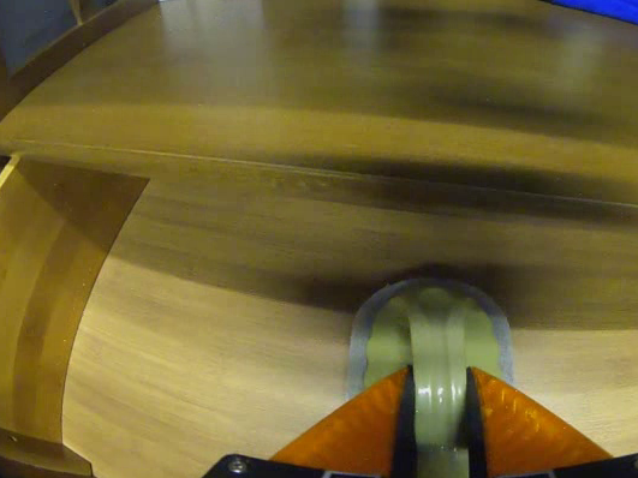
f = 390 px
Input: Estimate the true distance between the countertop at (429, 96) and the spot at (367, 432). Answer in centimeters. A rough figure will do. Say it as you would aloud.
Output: Twelve centimetres.
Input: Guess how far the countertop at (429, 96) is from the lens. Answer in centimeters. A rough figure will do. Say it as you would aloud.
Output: Twelve centimetres.
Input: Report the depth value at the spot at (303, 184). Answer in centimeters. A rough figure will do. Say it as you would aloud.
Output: Eleven centimetres.
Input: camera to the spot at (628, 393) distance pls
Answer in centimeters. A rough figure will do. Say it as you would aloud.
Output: Fourteen centimetres.
